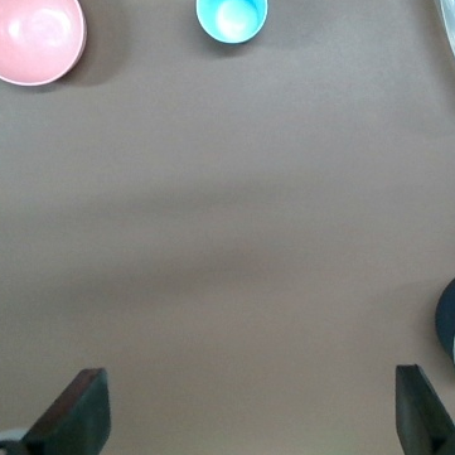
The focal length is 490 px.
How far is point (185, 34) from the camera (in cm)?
60.4
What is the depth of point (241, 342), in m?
0.674
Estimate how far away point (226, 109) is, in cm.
62.0
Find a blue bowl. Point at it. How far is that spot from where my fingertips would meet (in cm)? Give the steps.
Where the fingertips would meet: pixel (254, 372), depth ≈ 16.4 cm
Blue bowl: pixel (231, 0), depth ≈ 58.9 cm
Forward = object depth - fingertip depth = 58.9 - 16.4 = 42.5 cm
Right of the fingertips ≈ -5.6 cm
Down from the fingertips ≈ -29.5 cm
Straight-line distance = sqrt(forward^2 + right^2 + down^2) = sqrt(42.5^2 + (-5.6)^2 + (-29.5)^2) = 52.0 cm
